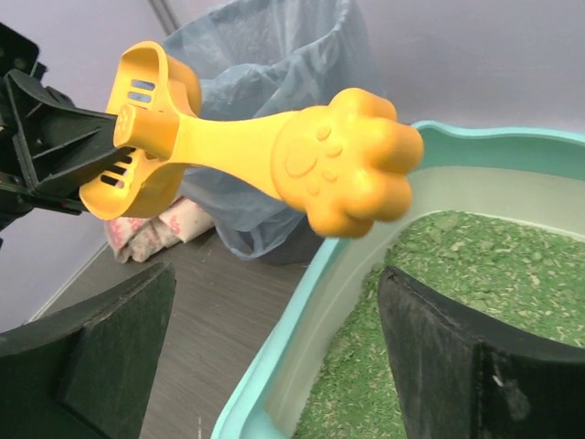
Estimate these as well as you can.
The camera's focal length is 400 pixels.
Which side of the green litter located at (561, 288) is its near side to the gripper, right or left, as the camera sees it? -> left
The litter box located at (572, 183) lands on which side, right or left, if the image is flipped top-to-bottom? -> right
